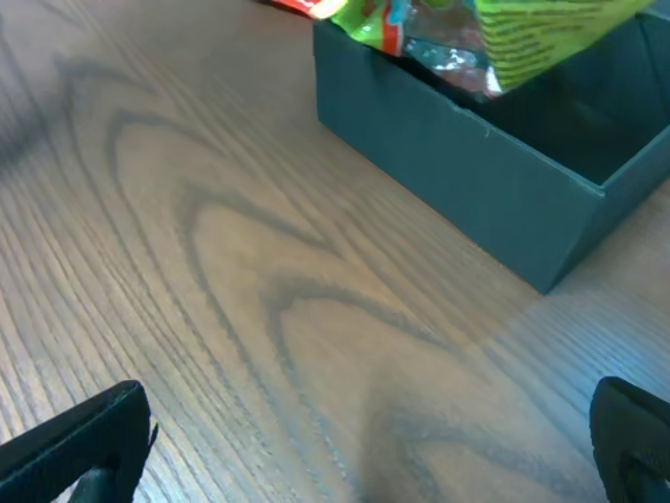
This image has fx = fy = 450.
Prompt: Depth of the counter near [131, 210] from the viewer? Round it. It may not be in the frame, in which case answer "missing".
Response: The distance from the camera to the counter near [131, 210] is 29 cm.

